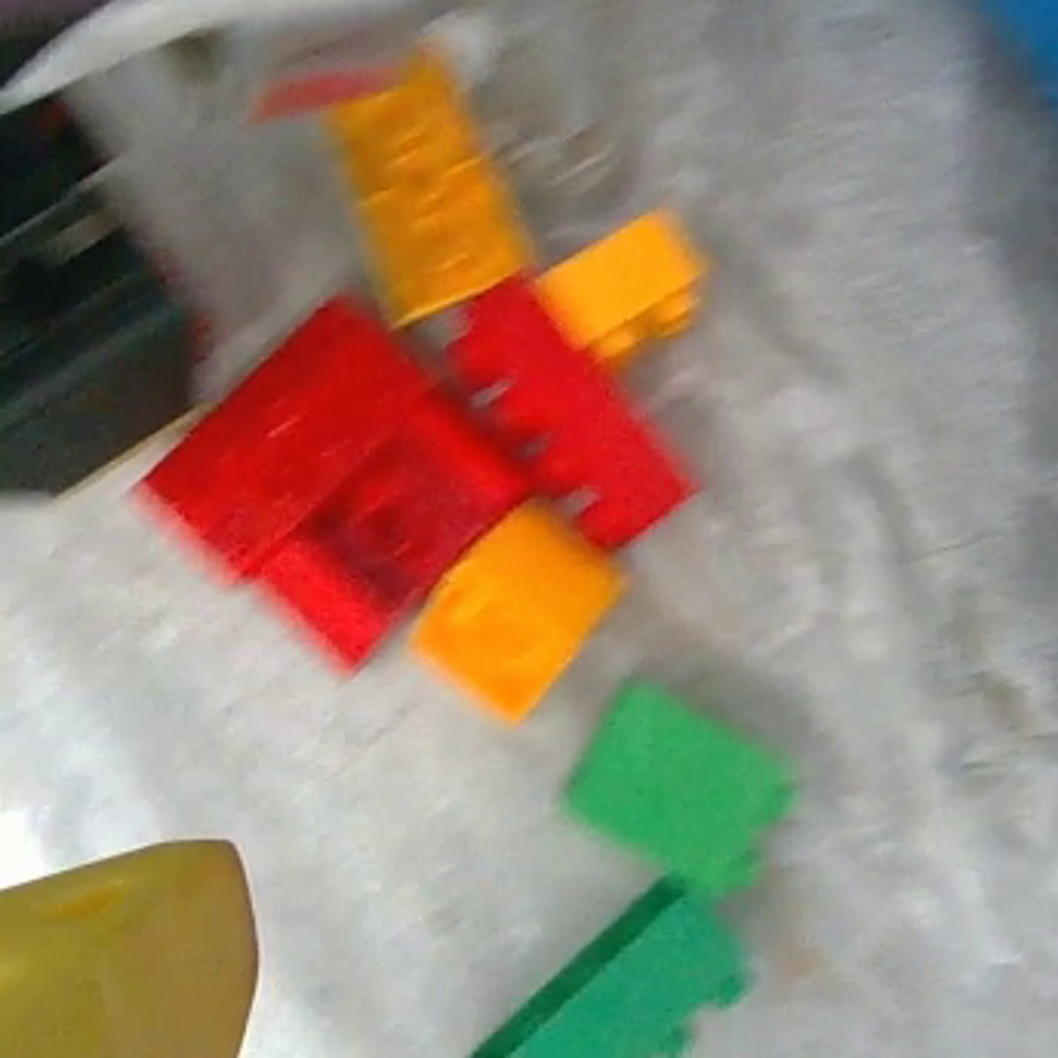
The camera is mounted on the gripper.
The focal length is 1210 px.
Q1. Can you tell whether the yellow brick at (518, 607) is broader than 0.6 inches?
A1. yes

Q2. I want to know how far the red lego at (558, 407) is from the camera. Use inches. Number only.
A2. 10

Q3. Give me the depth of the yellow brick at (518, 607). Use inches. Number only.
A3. 10

